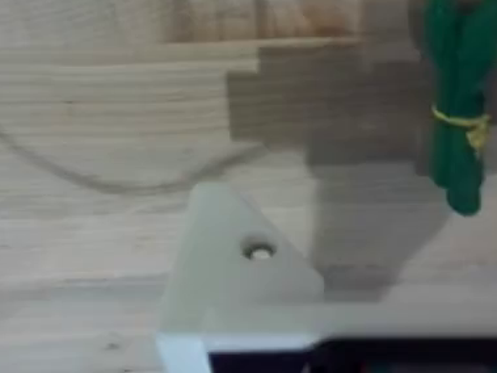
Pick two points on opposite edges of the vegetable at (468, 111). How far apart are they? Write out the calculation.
Real size ≈ 9.8 cm
Edges: (468, 5), (468, 214)
Apparent size = 214 - 5 = 209 px
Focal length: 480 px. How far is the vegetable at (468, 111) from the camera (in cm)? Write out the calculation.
Depth = focal length × real size / apparent size = 480 × 9.8 / 209 = 22.5 cm
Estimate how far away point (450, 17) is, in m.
0.197
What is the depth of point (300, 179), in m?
0.244
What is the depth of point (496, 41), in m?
0.199
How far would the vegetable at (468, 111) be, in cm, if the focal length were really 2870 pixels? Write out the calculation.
Depth = focal length × real size / apparent size = 2870 × 9.8 / 209 = 134.6 cm
